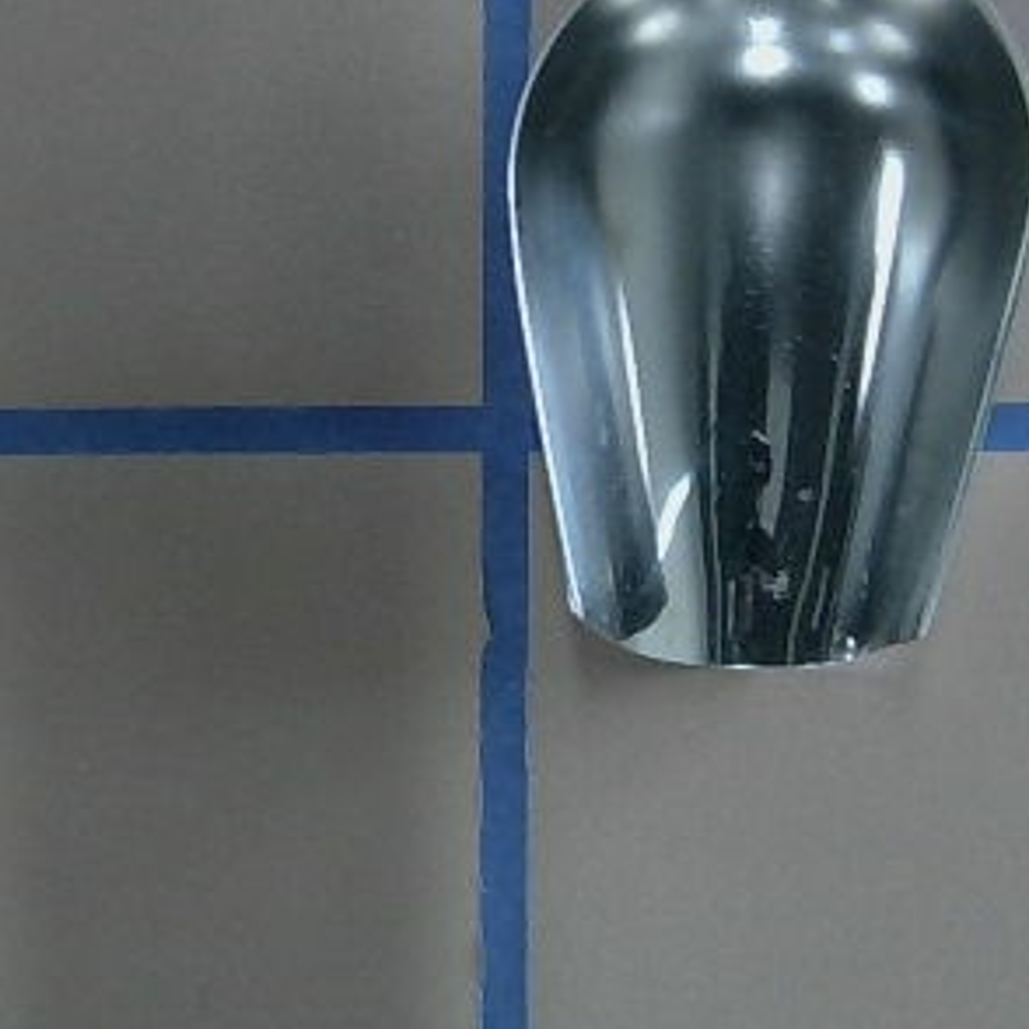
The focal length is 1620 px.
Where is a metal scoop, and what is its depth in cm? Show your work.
Pixel: (768, 162)
Edge pixels: (523, 108), (1027, 108)
Span in pixels = 1027 - 523 = 504 px
Real span ≈ 9.1 cm
Depth = focal length · real span / span in pixels = 1620 · 9.1 / 504 = 29.2 cm
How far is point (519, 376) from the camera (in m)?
0.342
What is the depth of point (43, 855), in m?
0.344
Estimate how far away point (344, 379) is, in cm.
34.4
